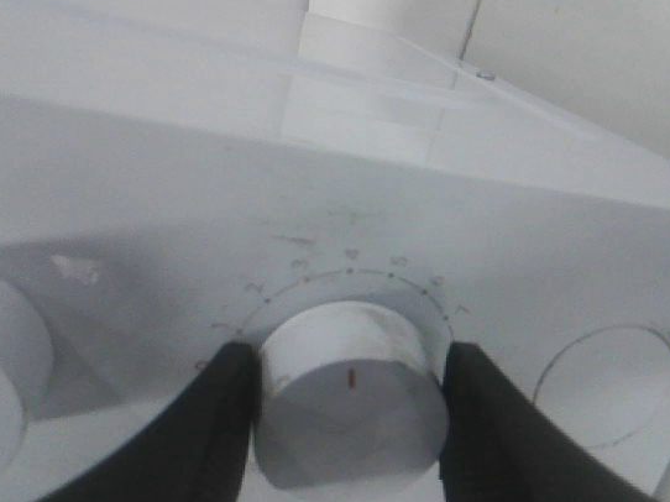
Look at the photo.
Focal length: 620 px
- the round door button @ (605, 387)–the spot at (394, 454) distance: 5.5 cm
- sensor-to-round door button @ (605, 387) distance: 13.4 cm
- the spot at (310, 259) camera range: 10.7 cm
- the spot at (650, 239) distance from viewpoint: 11.8 cm
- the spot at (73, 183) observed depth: 9.6 cm
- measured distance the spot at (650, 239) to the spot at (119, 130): 9.7 cm
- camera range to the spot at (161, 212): 10.0 cm
